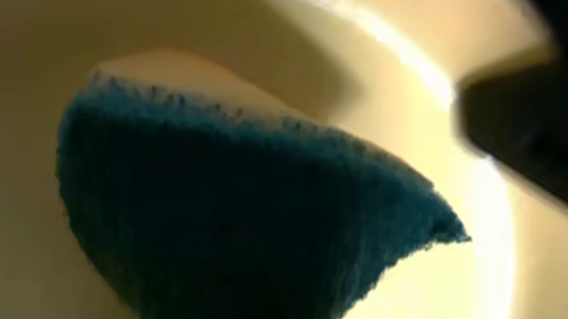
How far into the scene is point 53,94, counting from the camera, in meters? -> 0.085
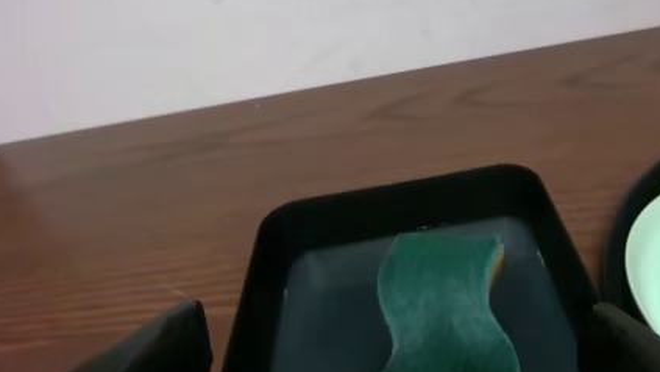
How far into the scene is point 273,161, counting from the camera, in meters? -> 0.497
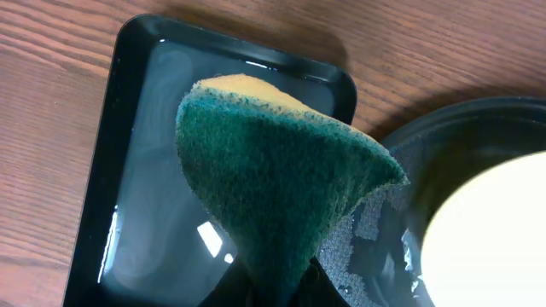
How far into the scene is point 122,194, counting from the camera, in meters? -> 0.254
